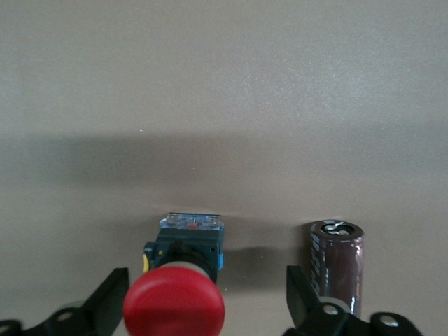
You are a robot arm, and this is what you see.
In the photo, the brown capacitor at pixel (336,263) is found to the right of the gripper.
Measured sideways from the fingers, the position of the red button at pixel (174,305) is 9 mm left.
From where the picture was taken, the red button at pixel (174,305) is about 102 mm away.
